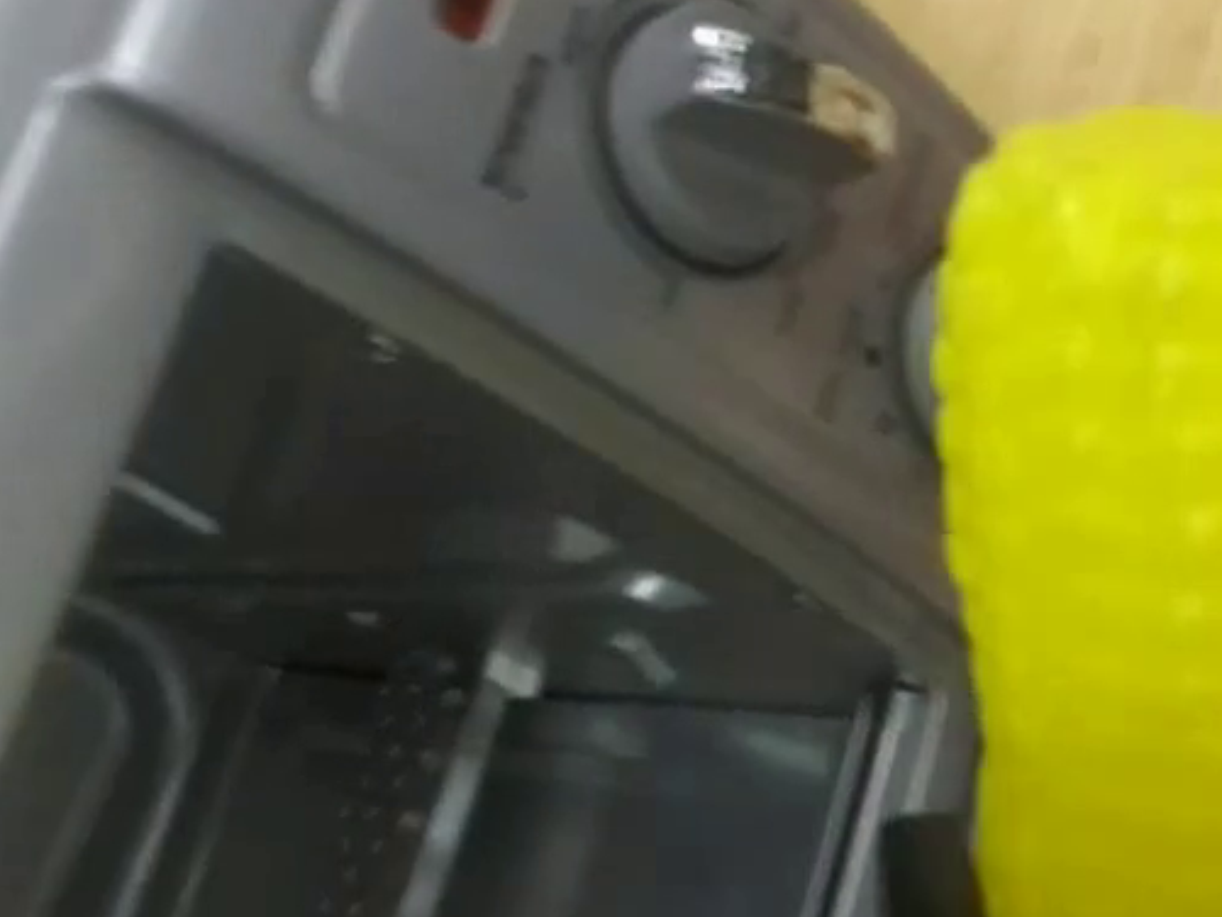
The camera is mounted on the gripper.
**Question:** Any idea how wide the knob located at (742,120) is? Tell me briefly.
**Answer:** The knob located at (742,120): about 0.037 m.

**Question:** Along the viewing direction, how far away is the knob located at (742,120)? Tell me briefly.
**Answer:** Estimated at 0.256 m.

